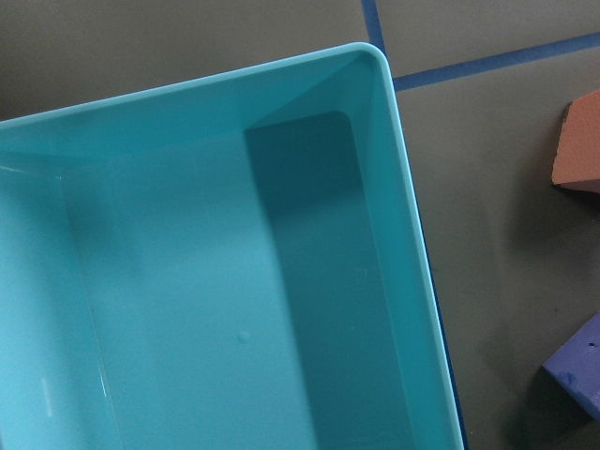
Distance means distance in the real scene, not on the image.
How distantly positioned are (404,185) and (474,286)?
143 mm

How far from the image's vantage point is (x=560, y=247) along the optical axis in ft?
1.066

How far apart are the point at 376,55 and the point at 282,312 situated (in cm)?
19.4

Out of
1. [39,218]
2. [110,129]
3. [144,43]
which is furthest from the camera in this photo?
[144,43]

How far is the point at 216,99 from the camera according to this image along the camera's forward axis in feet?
0.813

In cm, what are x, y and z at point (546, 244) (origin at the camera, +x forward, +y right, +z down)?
(32.5, 18.3, 1.2)

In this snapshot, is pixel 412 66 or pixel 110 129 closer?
pixel 110 129

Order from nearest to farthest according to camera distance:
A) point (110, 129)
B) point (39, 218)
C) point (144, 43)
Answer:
point (110, 129) < point (39, 218) < point (144, 43)

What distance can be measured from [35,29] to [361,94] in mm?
252

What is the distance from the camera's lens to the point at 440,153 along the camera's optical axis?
1.061ft

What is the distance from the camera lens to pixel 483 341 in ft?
1.082

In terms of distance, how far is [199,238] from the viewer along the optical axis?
0.329 m

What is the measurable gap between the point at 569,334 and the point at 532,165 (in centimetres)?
13.1

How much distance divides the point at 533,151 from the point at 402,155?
15.5cm

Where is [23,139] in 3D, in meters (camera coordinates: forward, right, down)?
(0.246, -0.157, -0.050)

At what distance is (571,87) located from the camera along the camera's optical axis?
0.319 metres

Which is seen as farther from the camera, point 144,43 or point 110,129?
point 144,43

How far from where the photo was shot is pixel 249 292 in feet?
1.084

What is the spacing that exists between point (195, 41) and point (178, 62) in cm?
2.0

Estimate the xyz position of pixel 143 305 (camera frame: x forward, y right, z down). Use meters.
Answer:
(0.332, -0.119, 0.059)

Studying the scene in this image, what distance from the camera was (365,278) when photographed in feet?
1.078

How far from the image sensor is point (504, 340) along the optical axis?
0.329 m

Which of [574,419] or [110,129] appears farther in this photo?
[574,419]
